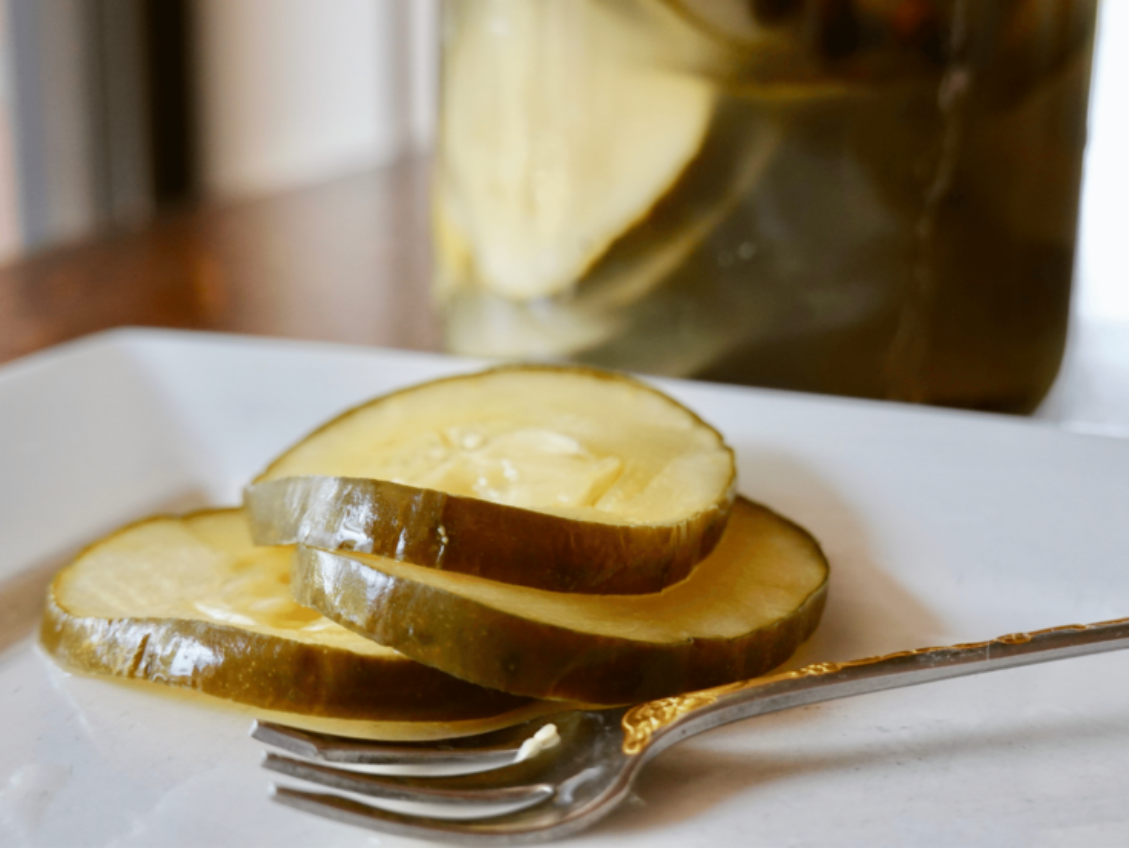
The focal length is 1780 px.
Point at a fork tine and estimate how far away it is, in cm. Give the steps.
Location: (401, 750)
Endpoints: (251, 735), (549, 722)
Apparent span = sqrt((549 - 251)**2 + (735 - 722)**2) = 298 px
True span ~ 2.5 cm
Depth = focal length * true span / apparent span = 1780 * 2.5 / 298 = 14.9 cm
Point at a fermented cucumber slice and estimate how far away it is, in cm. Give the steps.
Location: (589, 629)
Endpoints: (303, 601), (819, 615)
Apparent span = sqrt((819 - 303)**2 + (615 - 601)**2) = 516 px
True span ~ 4.6 cm
Depth = focal length * true span / apparent span = 1780 * 4.6 / 516 = 15.9 cm
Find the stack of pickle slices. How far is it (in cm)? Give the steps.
Location: (460, 569)
Endpoints: (48, 612), (804, 532)
Apparent span = sqrt((804 - 48)**2 + (612 - 532)**2) = 760 px
True span ~ 7.0 cm
Depth = focal length * true span / apparent span = 1780 * 7.0 / 760 = 16.4 cm
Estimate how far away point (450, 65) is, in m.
0.227
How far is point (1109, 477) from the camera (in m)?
0.193
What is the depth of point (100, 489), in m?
0.215
